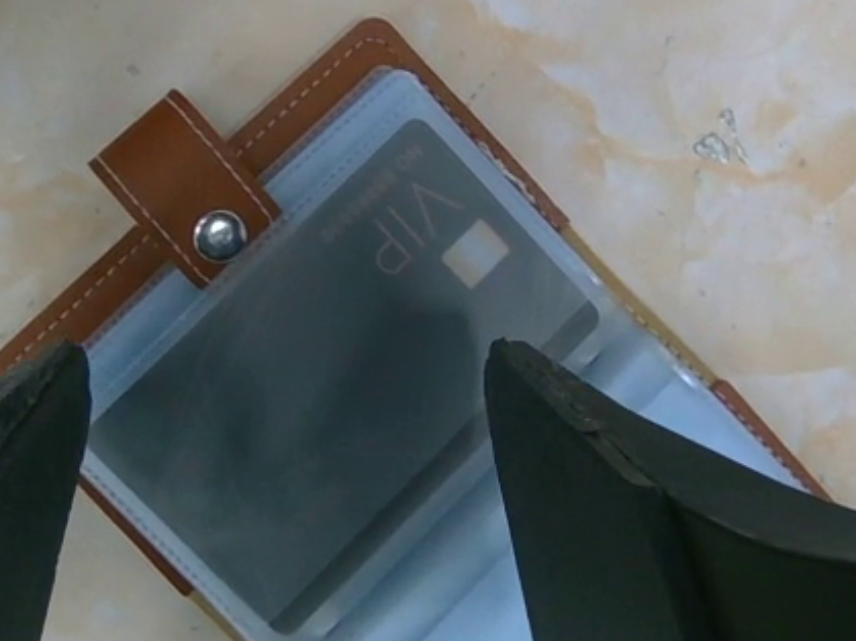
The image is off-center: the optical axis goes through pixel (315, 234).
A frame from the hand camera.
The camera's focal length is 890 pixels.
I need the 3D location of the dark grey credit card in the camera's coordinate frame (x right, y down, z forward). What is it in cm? (-0.4, 3.6, 16.3)
